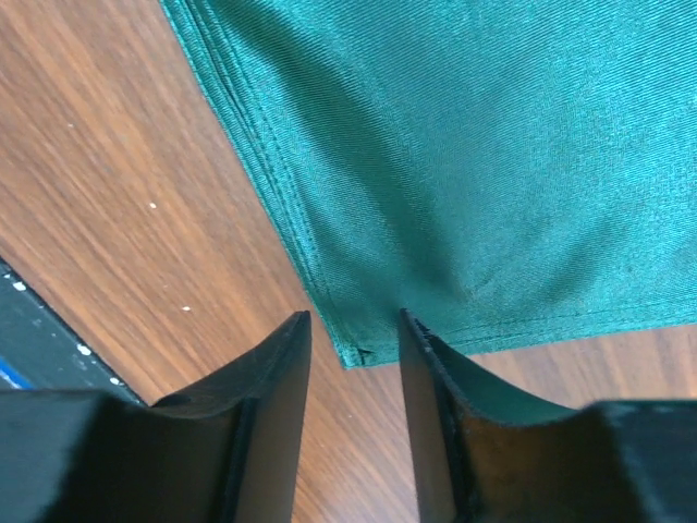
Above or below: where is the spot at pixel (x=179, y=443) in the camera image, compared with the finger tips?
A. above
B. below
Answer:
B
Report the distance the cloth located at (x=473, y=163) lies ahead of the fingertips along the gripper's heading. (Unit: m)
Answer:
0.020 m.
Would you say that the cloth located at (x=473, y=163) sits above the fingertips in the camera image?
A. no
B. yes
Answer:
B
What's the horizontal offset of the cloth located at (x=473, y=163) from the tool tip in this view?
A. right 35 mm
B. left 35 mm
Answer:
A
